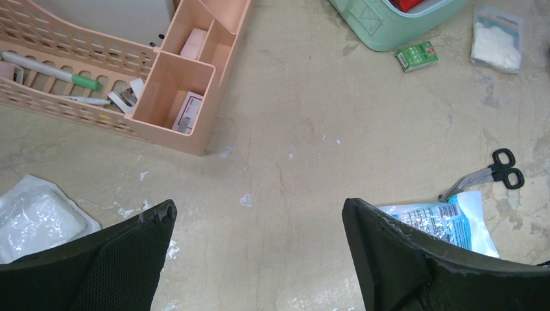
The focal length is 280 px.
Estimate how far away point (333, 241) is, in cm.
36.0
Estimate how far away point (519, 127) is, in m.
0.437
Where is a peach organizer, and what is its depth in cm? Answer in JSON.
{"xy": [111, 59], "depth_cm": 34.1}
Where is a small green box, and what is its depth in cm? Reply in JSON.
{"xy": [417, 56], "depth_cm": 42.0}
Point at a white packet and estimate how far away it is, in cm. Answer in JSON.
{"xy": [449, 220], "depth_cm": 36.3}
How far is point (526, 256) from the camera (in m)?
0.388
